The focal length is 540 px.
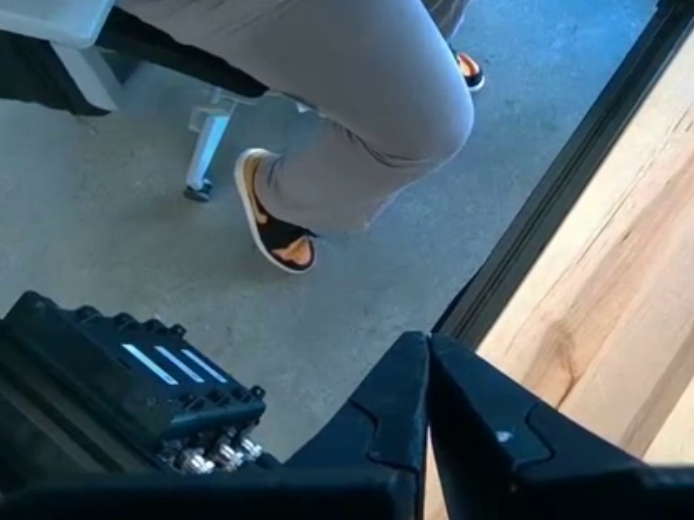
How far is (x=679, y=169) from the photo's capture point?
0.28m

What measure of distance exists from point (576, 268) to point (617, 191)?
0.05 meters

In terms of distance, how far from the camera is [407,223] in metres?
1.16

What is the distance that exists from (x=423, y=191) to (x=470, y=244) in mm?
155

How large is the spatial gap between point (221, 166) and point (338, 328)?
0.46 meters

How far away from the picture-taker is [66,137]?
1344 millimetres

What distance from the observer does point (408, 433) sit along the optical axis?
65mm

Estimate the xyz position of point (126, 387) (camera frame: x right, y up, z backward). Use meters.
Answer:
(-0.115, -0.066, -0.290)

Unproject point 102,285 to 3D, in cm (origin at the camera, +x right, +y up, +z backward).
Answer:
(-54.3, -5.6, -124.2)

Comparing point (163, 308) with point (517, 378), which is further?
point (163, 308)

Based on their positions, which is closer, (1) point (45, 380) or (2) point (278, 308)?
(1) point (45, 380)

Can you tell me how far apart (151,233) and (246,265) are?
0.24 meters

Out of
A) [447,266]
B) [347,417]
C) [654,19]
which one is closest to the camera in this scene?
[347,417]

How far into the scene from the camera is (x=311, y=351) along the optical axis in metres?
1.13

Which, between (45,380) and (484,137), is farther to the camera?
(484,137)

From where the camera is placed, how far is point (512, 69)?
1.19m

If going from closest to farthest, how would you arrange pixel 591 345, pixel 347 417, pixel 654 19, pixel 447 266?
pixel 347 417 → pixel 591 345 → pixel 654 19 → pixel 447 266

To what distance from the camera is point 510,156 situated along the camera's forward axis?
1150 millimetres

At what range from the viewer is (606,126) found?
28.8 centimetres

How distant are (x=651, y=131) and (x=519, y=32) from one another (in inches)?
41.39

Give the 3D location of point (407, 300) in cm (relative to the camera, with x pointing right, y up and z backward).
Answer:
(12.7, -8.3, -112.3)

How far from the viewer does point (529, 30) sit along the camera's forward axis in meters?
1.20
